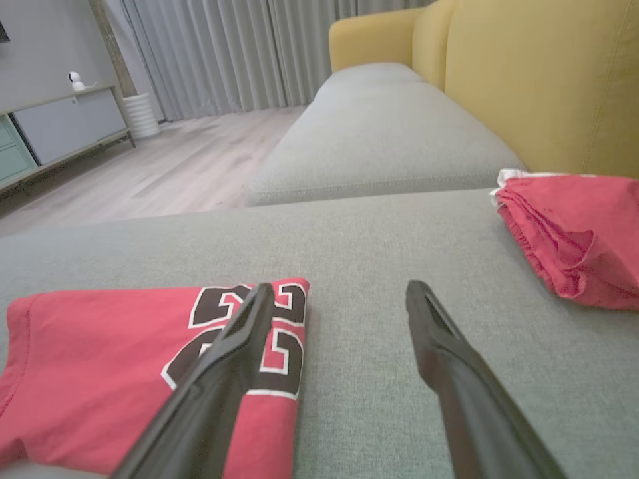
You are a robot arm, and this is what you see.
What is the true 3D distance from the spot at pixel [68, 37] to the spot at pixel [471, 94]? My estimate is 318.1 cm.
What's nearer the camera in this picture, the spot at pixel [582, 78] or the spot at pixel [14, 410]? The spot at pixel [14, 410].
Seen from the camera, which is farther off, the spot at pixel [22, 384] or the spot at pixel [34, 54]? It would be the spot at pixel [34, 54].
